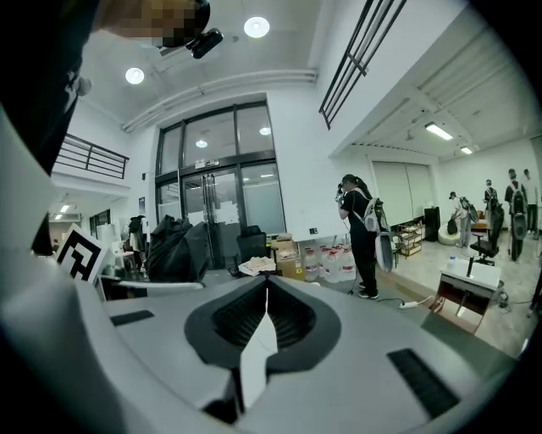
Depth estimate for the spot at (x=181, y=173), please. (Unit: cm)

279.8 cm

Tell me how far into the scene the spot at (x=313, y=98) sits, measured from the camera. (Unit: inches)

101.1 in

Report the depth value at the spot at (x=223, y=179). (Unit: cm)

288.4 cm

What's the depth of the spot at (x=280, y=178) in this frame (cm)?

263.9 cm

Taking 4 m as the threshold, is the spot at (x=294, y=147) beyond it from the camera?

nope

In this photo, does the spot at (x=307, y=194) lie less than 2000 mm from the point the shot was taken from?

nope

